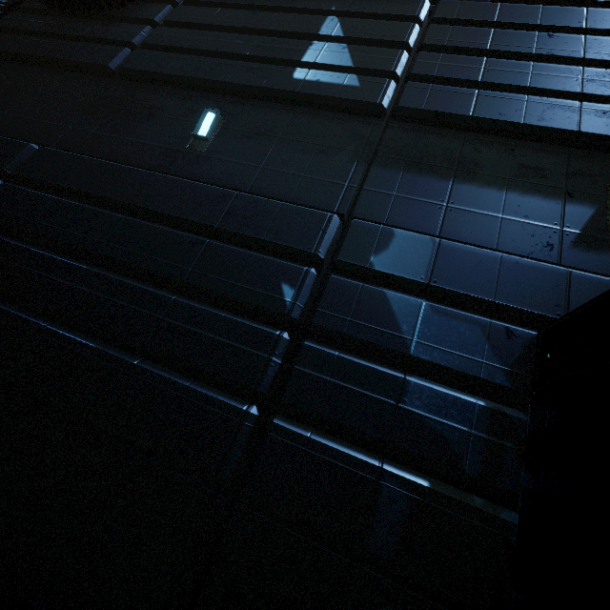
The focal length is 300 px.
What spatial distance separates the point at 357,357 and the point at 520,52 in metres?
6.30

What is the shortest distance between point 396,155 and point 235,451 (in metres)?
4.86

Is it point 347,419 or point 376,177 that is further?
point 376,177

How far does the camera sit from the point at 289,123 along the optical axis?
555 cm

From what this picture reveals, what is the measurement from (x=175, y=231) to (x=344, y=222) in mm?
2543

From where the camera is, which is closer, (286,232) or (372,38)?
(286,232)

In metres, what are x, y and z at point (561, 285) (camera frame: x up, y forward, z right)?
(0.23, 3.56, 3.00)

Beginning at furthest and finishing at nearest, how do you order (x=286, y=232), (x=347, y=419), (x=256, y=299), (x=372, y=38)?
(x=372, y=38), (x=286, y=232), (x=256, y=299), (x=347, y=419)

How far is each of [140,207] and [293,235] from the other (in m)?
2.53

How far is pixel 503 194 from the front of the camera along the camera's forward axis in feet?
14.5

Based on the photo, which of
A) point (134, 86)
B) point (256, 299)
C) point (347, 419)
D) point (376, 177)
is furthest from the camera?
point (134, 86)

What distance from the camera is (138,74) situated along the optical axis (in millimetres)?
6441

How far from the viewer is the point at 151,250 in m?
4.38

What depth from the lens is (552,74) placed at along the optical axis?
5.07 metres

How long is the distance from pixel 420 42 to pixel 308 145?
129 inches

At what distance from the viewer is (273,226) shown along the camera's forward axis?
4340 mm

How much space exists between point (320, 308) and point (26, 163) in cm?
606

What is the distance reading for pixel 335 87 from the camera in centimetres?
550

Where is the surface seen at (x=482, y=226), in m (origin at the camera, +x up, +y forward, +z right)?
(1.09, 4.25, 2.47)

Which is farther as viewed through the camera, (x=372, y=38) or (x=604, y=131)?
(x=372, y=38)

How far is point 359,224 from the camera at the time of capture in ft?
13.8

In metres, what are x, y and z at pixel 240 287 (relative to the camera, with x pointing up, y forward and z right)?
(0.23, 3.98, -0.84)

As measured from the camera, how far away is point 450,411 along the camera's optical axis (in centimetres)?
313
